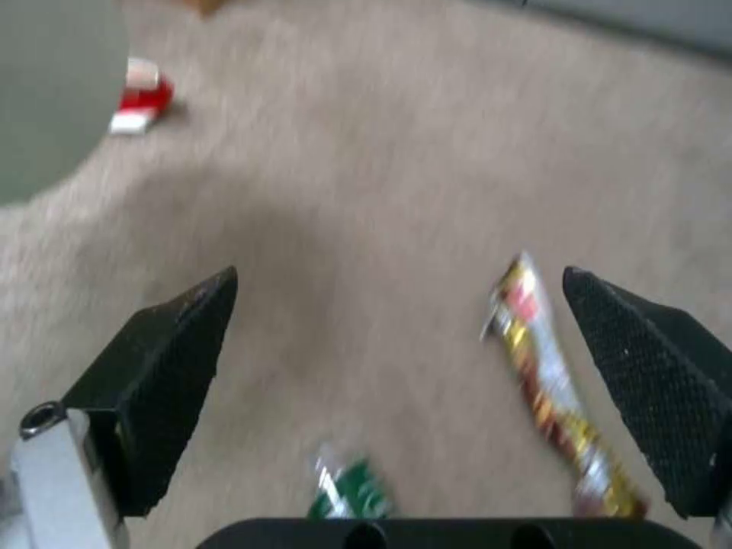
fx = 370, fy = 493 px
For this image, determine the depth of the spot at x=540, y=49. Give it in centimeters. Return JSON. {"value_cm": 66.0}
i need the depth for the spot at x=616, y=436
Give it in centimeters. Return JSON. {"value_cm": 31.5}
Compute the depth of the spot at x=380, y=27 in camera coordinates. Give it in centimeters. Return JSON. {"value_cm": 70.8}
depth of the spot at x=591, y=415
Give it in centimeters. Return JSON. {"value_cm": 32.5}
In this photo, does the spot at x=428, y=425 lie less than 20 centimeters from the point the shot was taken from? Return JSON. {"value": false}
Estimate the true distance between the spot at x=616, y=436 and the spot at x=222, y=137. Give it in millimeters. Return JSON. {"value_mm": 536}
